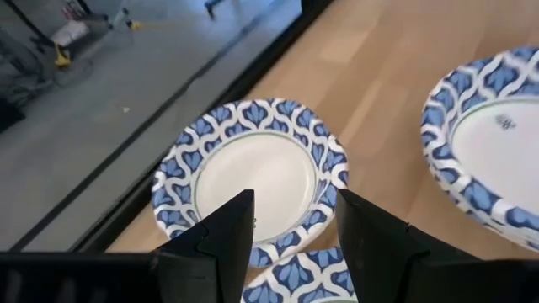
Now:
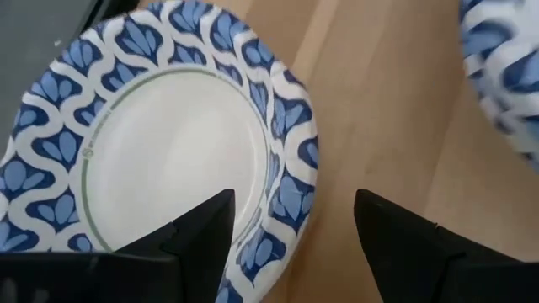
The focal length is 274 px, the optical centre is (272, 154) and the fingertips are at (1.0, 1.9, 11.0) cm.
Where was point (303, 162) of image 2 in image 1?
[340, 180]
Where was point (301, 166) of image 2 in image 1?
[339, 182]
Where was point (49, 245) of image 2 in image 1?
[179, 209]
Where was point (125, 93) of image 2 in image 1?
[233, 139]
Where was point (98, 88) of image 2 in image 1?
[221, 133]
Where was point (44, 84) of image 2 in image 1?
[198, 124]
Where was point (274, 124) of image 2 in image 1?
[325, 165]
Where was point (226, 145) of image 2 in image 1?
[290, 177]
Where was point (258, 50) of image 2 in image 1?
[323, 128]
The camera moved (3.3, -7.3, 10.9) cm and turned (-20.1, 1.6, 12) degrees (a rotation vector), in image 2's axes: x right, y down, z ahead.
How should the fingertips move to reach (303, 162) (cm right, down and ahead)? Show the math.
Same point in image 1: (340, 180)
Lens distortion: small
Corrected for the turn = (340, 180) rotated by (20.1, -1.6, -12) degrees = (328, 68)
Parallax in y = 68 - 162 = -94 px
Pixels from centre = 68 - 154 = -86 px
Depth = (focal length * move down - pixels from centre * move ahead) / parallax = (274 * (-7.3) - (-86) * 10.9) / (-94) = (-2000.2 - (-937.4)) / (-94) = -1062.8 / (-94) = 11.3 cm
Right of the camera = (x - centre x) * depth / focal length = (303 - 272) * 11.3 / 274 = 1.3 cm
Down from the camera = (y - centre y) * depth / focal length = (162 - 154) * 11.3 / 274 = 0.3 cm
From the fingertips = (right, down, depth) - fingertips = (1.3, 0.3, 11.3) - (1.0, 1.9, 11.0) = (0.3, -1.6, 0.3) cm
Between the fingers? maybe
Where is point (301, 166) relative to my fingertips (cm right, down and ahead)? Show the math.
Same point in image 1: (339, 182)
Lens distortion: small
Corrected for the turn = (339, 182) rotated by (20.1, -1.6, -12) degrees = (327, 71)
Parallax in y = 71 - 166 = -95 px
Pixels from centre = 71 - 154 = -83 px
Depth = (focal length * move down - pixels from centre * move ahead) / parallax = (274 * (-7.3) - (-83) * 10.9) / (-95) = (-2000.2 - (-904.7)) / (-95) = -1095.5 / (-95) = 11.5 cm
Right of the camera = (x - centre x) * depth / focal length = (301 - 272) * 11.5 / 274 = 1.2 cm
Down from the camera = (y - centre y) * depth / focal length = (166 - 154) * 11.5 / 274 = 0.5 cm
From the fingertips = (right, down, depth) - fingertips = (1.2, 0.5, 11.5) - (1.0, 1.9, 11.0) = (0.2, -1.4, 0.5) cm
Between the fingers? maybe
